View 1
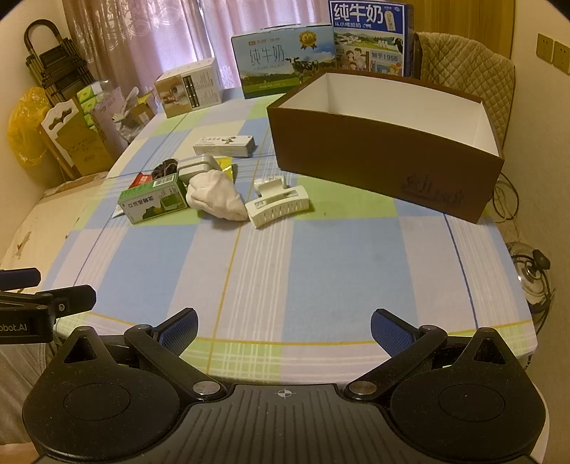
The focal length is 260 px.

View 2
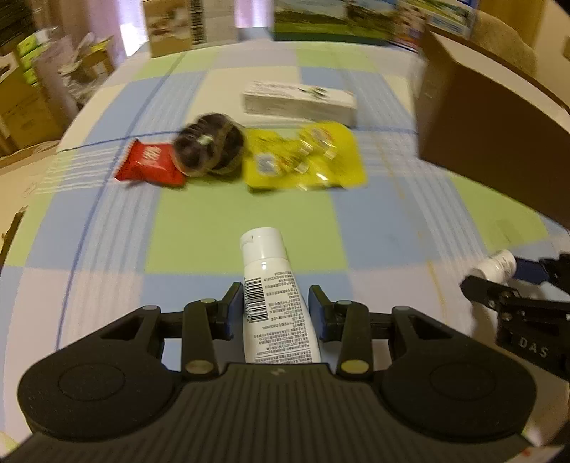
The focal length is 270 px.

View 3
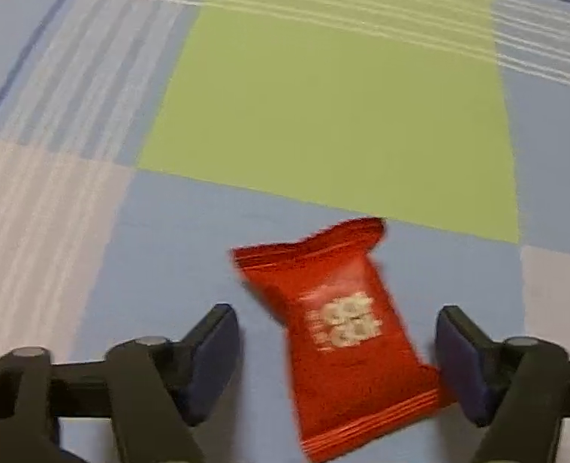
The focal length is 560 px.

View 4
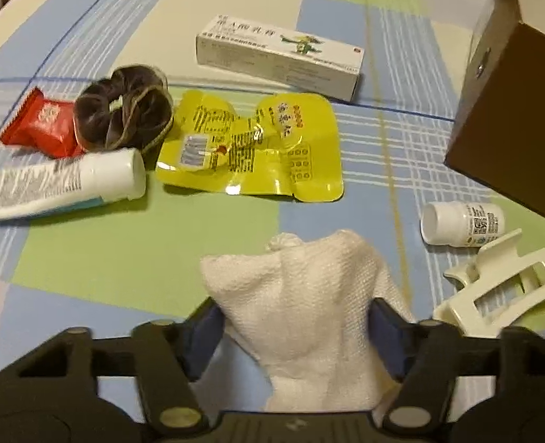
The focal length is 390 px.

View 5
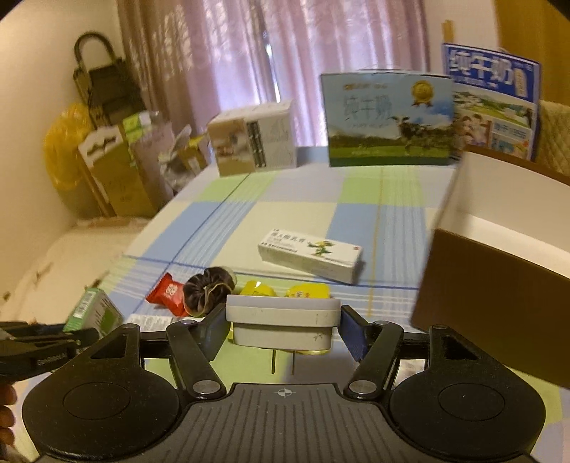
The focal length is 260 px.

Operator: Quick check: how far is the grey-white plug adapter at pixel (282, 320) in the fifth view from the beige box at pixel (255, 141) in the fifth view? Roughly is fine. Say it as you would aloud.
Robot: Four hundred ninety-four millimetres.
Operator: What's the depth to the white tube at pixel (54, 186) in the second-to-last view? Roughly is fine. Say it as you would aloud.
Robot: One hundred ninety-nine millimetres.
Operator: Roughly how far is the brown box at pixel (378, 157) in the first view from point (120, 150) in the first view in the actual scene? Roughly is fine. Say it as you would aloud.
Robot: One thousand three hundred ninety-six millimetres.
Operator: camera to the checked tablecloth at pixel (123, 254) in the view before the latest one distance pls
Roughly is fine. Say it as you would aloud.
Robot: Two hundred one millimetres.
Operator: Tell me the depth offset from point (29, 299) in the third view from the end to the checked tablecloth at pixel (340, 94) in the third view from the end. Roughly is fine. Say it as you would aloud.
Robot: Fifty-three millimetres.
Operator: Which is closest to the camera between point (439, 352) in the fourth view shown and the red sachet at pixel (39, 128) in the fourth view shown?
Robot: Point (439, 352) in the fourth view shown.
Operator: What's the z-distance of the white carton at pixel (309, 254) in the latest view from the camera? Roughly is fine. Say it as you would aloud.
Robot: Three hundred nine millimetres.
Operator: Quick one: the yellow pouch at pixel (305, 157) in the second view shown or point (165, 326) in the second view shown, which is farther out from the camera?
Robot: The yellow pouch at pixel (305, 157) in the second view shown.
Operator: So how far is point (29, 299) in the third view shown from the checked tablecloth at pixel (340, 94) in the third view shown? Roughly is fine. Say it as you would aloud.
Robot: One hundred forty-eight millimetres.
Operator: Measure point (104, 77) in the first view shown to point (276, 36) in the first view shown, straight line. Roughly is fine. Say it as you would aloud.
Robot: One thousand six hundred eighty-nine millimetres.
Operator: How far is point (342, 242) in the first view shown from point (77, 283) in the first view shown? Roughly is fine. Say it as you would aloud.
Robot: Four hundred thirty-five millimetres.
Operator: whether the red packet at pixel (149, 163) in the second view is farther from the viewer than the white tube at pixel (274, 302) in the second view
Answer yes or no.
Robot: Yes.
